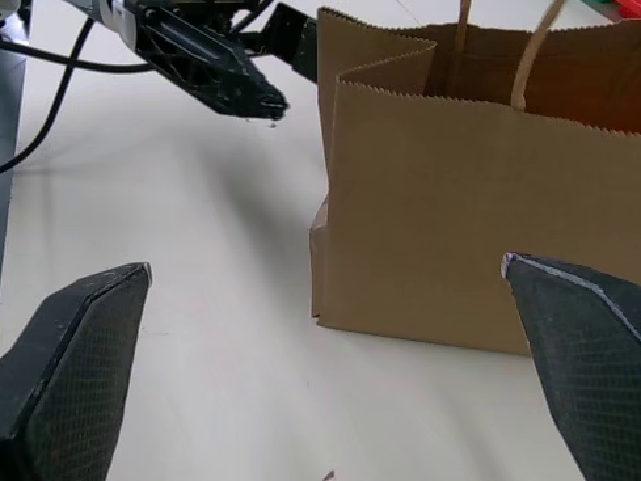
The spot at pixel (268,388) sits 261 millimeters from the camera.
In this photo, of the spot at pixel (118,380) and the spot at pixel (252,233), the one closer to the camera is the spot at pixel (118,380).
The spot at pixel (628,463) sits 73 millimeters from the camera.
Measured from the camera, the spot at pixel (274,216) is 334 millimeters away.
